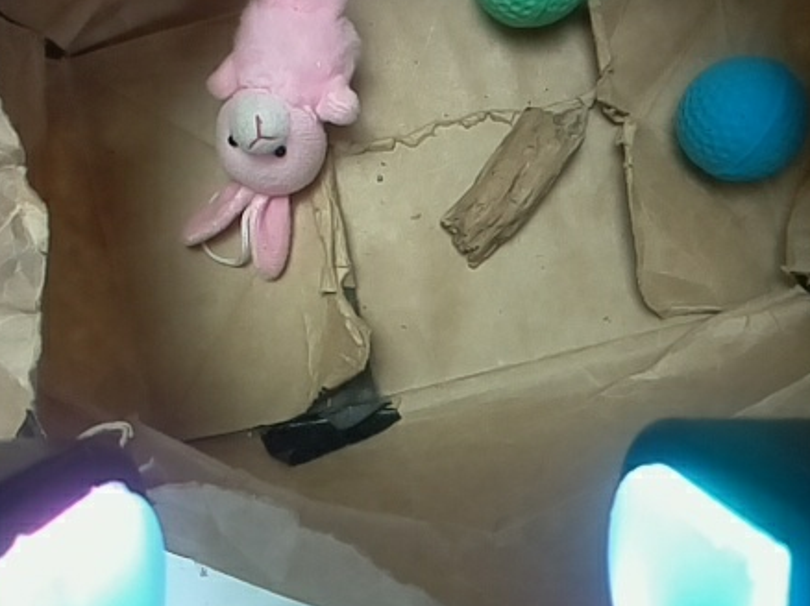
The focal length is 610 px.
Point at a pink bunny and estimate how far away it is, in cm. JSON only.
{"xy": [285, 76], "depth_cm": 19.0}
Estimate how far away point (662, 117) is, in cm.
21.2
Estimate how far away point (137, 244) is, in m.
0.23
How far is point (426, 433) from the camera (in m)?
0.21
